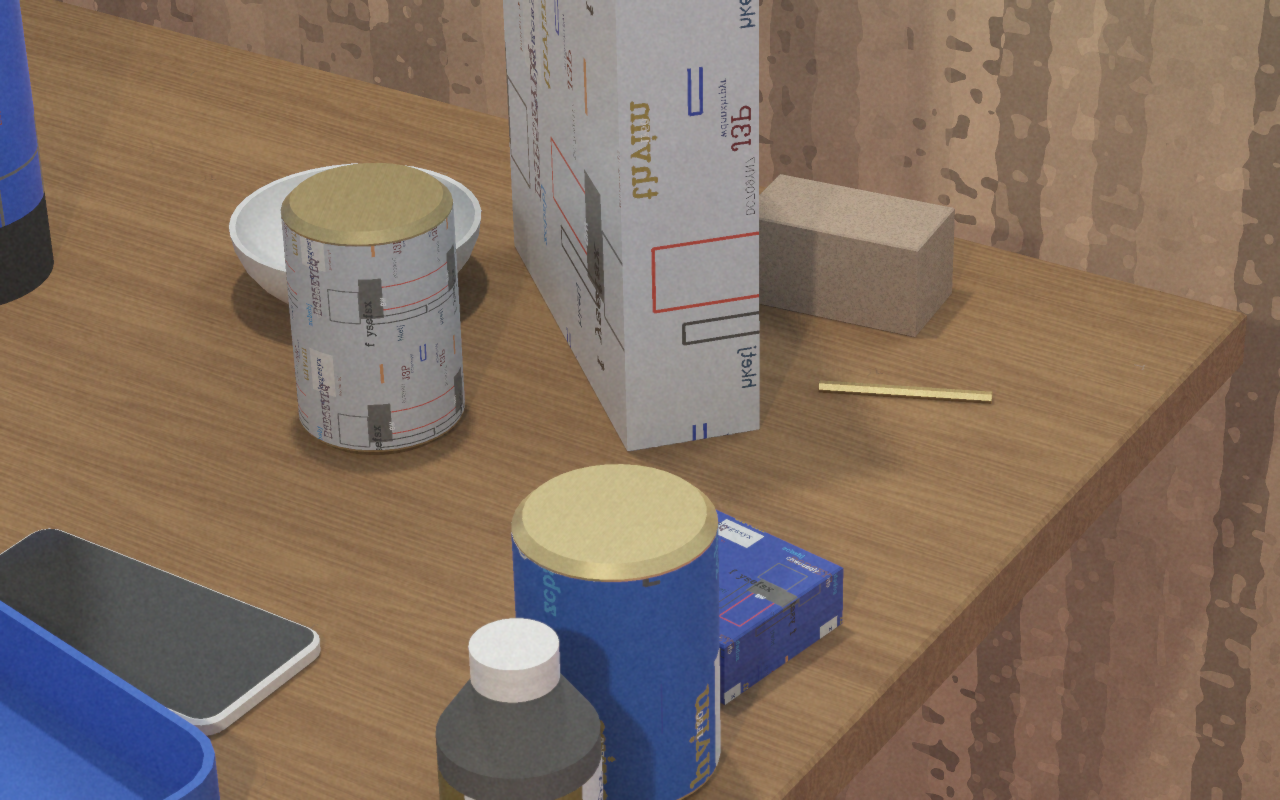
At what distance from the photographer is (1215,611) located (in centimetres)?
171.5

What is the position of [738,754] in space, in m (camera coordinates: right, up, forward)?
(0.037, -0.133, 1.146)

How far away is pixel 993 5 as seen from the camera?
5.312 feet

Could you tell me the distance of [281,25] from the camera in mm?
1915

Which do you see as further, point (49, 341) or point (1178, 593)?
point (1178, 593)

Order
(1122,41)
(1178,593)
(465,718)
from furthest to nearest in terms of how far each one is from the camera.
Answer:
(1178,593) → (1122,41) → (465,718)

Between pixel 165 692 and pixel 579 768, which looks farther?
pixel 165 692

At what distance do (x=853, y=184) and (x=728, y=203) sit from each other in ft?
1.460

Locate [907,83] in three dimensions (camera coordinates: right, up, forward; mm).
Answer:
(147, 173, 1672)

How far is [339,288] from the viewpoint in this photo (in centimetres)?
129.2

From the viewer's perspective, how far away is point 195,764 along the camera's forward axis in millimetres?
1104

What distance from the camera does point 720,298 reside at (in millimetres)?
1309

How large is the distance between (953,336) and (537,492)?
0.371 meters

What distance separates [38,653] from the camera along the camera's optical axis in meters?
1.161

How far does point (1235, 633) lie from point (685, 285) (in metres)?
0.550

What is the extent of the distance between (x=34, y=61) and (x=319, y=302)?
1.579ft

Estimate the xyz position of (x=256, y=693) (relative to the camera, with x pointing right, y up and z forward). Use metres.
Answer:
(-0.148, -0.113, 1.175)

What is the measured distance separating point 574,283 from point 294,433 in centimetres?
14.4

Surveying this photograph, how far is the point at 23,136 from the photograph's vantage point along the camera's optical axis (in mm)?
1443

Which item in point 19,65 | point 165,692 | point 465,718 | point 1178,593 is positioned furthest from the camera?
point 1178,593

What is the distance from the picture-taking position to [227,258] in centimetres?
150.1

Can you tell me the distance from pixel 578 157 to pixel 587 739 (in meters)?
0.385

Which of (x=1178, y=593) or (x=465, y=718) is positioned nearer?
(x=465, y=718)
